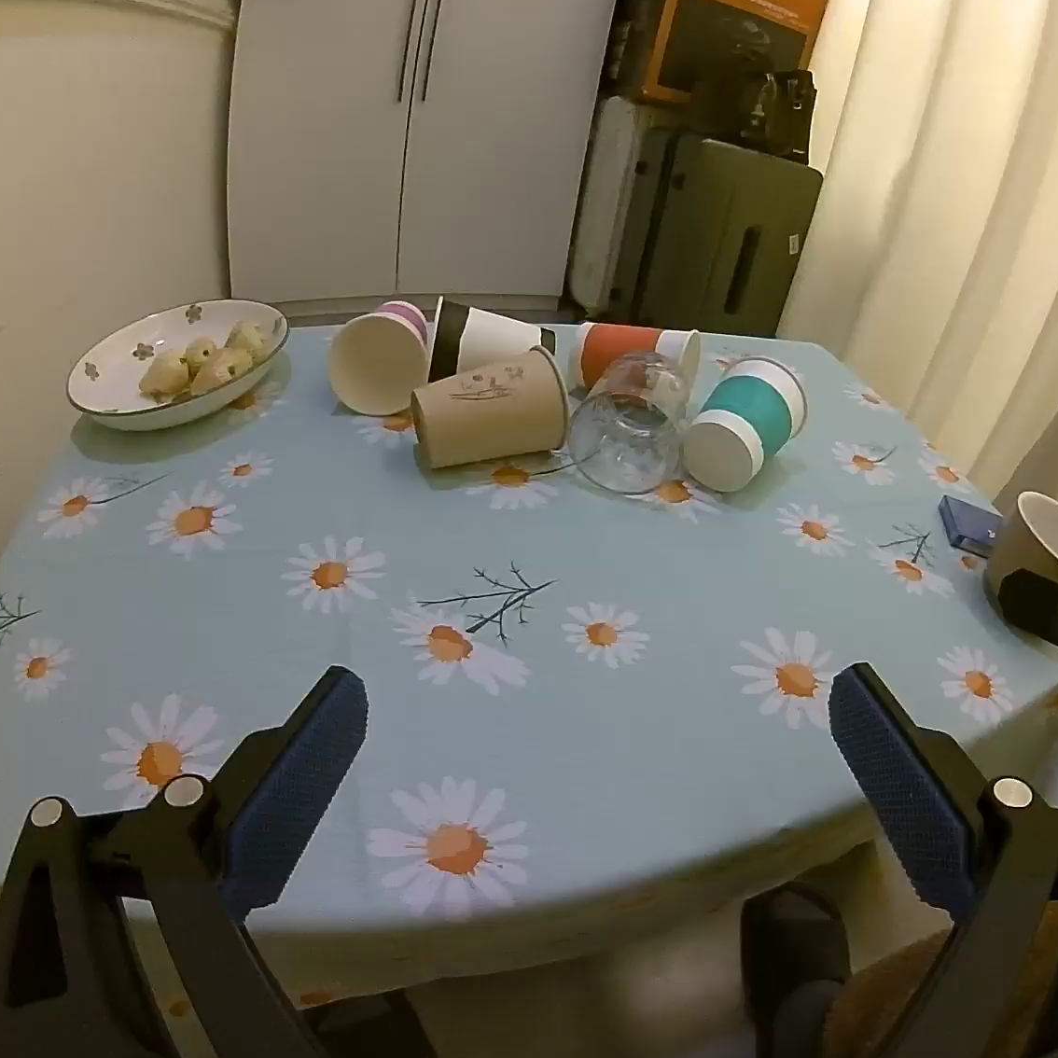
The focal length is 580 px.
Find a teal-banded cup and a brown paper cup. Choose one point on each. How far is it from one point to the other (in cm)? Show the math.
Teal-banded cup: at (752, 415), depth ~ 36.7 cm
Brown paper cup: at (508, 407), depth ~ 33.5 cm
Offset in the image plane ~ 15.4 cm
Depth offset = 36.7 - 33.5 = 3.2 cm
Straight-line distance = sqrt(offset in the image plane**2 + depth offset**2) = sqrt(15.4**2 + 3.2**2) = 15.7 cm
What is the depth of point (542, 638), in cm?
27.1
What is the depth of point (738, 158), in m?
1.029
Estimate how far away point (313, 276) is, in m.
1.372
